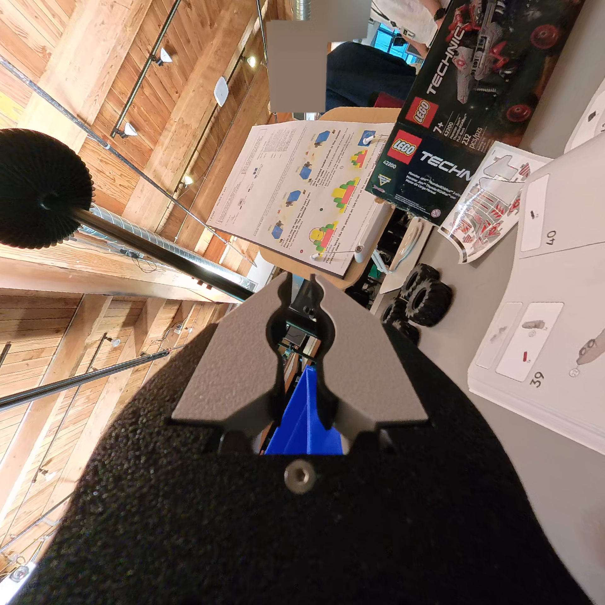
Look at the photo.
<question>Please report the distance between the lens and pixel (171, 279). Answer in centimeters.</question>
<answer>About 380.4 centimeters.</answer>
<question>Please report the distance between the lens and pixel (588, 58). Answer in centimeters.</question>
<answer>About 24.0 centimeters.</answer>
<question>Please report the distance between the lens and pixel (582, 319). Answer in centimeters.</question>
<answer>About 13.7 centimeters.</answer>
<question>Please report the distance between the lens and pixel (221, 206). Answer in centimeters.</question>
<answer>About 64.4 centimeters.</answer>
